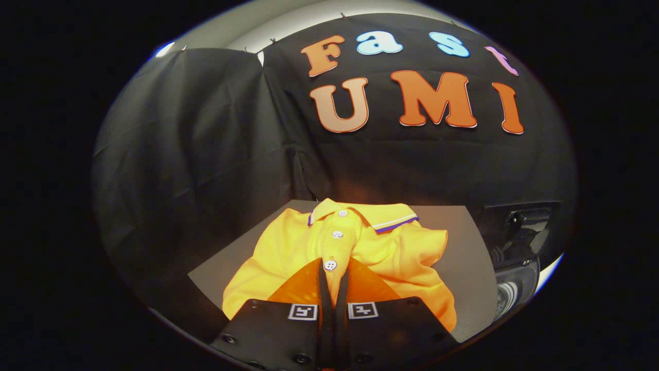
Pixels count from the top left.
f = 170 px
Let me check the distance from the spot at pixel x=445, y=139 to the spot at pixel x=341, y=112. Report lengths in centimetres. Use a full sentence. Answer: The real-world distance between the spot at pixel x=445, y=139 and the spot at pixel x=341, y=112 is approximately 53.0 cm.
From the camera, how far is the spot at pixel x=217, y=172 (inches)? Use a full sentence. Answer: The distance from the camera to the spot at pixel x=217, y=172 is 22.9 in.
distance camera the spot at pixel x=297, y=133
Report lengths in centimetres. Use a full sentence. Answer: The depth of the spot at pixel x=297, y=133 is 89.9 cm.
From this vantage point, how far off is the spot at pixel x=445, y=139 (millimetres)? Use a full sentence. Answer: The camera sees the spot at pixel x=445, y=139 at a depth of 597 mm.
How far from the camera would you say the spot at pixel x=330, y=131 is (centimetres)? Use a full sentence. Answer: The z-distance from the camera to the spot at pixel x=330, y=131 is 83.5 cm.
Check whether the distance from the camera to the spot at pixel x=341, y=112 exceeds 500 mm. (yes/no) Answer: yes
